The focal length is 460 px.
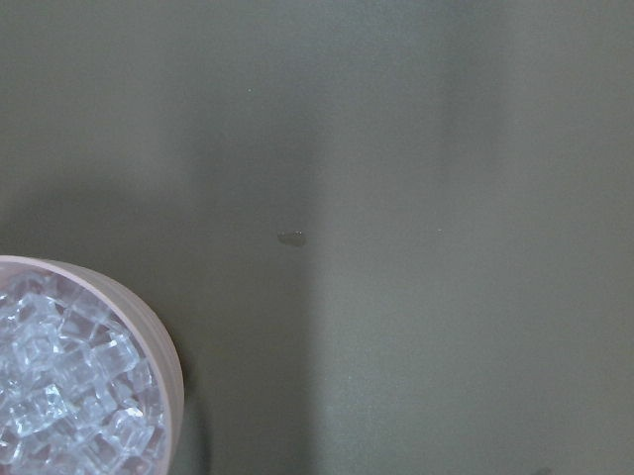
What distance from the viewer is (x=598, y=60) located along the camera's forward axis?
0.32 m

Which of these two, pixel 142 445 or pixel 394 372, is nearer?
pixel 142 445

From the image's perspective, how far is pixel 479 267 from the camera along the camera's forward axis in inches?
13.22

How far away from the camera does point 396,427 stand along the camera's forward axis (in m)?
0.35

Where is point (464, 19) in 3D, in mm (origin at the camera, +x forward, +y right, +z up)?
(325, 104, 154)

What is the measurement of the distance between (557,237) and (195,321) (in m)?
0.28

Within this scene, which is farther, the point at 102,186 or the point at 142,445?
the point at 102,186

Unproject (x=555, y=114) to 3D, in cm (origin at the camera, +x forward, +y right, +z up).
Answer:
(32.3, 16.7, 8.6)

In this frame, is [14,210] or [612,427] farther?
[14,210]

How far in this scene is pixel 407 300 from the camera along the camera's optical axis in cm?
34.3

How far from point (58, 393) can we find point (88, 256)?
10.7 cm

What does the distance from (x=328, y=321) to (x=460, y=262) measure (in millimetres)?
107

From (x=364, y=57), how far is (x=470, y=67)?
76mm

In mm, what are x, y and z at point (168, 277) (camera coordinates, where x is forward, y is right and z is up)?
(359, -117, -33)

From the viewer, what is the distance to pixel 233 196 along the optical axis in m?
0.35

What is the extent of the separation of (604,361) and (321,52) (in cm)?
30.6

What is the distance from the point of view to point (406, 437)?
34.9 cm

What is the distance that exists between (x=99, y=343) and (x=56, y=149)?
16.1 centimetres

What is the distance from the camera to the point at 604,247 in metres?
0.33

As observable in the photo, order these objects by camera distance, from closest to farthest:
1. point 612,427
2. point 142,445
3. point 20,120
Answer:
point 142,445 < point 612,427 < point 20,120

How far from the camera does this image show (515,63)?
32.4cm

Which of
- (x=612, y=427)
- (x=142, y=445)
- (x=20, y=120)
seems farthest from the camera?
(x=20, y=120)

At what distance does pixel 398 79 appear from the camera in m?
0.33
